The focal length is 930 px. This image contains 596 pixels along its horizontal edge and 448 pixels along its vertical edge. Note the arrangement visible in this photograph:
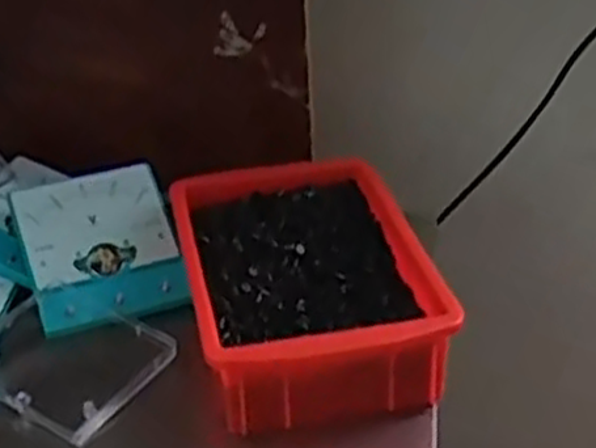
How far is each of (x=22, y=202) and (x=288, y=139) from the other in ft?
0.611

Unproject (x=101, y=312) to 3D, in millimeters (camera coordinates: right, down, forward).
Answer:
(-119, 54, 562)

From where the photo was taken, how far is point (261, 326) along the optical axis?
20.39 inches

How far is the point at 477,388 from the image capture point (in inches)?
40.47

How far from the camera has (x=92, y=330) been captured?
0.563 m

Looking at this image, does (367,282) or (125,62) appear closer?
(367,282)

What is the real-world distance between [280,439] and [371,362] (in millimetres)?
69

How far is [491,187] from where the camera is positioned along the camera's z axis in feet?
2.582

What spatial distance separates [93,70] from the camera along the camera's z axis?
26.39 inches

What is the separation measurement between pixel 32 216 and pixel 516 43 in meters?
0.364

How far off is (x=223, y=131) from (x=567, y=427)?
2.062ft

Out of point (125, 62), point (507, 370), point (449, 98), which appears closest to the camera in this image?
point (125, 62)

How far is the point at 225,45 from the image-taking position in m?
0.637

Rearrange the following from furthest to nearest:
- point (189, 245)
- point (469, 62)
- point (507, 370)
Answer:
point (507, 370) > point (469, 62) > point (189, 245)

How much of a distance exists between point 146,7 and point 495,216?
1.185 ft

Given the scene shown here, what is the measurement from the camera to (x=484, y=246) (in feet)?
2.845

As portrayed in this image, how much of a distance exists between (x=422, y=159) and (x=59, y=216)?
1.374 ft

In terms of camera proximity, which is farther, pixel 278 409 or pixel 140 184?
pixel 140 184

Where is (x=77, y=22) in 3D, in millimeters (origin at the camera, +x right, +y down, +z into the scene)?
(-150, -137, 651)

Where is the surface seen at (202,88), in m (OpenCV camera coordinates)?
(-0.066, -0.094, 0.659)

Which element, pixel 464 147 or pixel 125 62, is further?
pixel 464 147

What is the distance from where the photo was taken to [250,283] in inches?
21.68

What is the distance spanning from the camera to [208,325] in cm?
47.4
